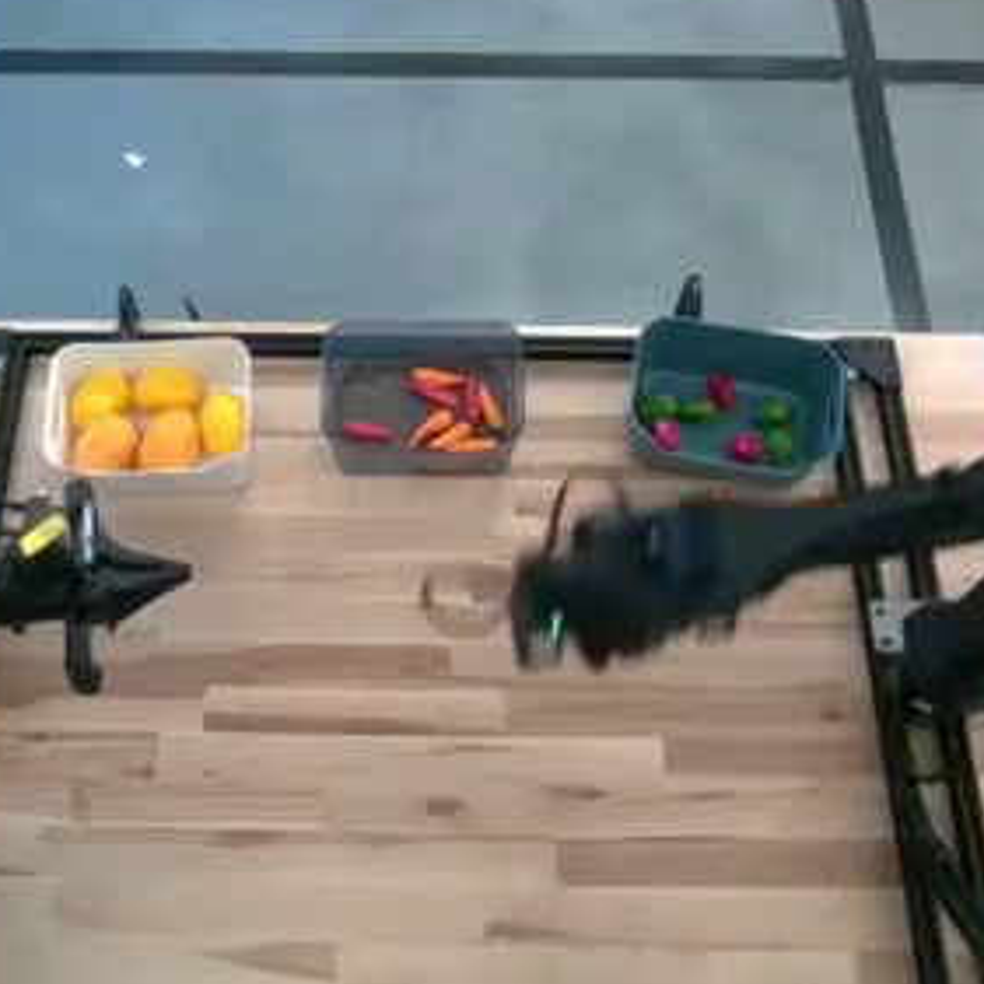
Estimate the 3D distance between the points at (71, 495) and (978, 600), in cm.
71.6
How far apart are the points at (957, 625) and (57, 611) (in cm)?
70.9
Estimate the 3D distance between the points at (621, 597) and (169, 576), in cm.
37.2
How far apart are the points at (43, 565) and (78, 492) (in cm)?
10.4
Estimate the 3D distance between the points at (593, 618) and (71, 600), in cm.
41.0
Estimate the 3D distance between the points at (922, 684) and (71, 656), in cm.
68.0
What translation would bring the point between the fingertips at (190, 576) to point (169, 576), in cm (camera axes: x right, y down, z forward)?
-1.5, -0.1, -1.2
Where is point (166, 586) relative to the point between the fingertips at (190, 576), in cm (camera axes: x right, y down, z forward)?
-1.8, 0.8, -0.9
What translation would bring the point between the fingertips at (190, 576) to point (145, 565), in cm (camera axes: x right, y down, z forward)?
-3.5, -0.9, -1.2
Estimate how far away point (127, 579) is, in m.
0.899
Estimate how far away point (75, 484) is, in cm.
93.1
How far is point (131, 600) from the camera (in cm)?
91.5
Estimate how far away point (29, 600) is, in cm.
86.9
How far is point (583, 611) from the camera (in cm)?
76.3
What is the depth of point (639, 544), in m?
0.763
